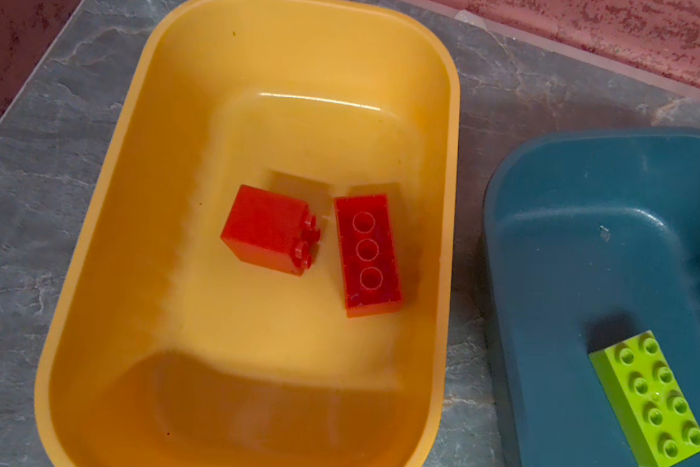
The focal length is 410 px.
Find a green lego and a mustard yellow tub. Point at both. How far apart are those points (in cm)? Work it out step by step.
Green lego: at (664, 435), depth ≈ 22.0 cm
Mustard yellow tub: at (214, 387), depth ≈ 22.6 cm
Difference across the image ≈ 24.5 cm
Depth difference = 22.6 − 22.0 = 0.6 cm
Total distance = √(difference across the image² + depth difference²) = √(24.5² + 0.6²) = 24.5 cm
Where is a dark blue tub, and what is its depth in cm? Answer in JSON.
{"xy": [640, 230], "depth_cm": 27.3}
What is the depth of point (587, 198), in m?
0.265
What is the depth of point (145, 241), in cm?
21.5
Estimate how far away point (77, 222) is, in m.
0.250
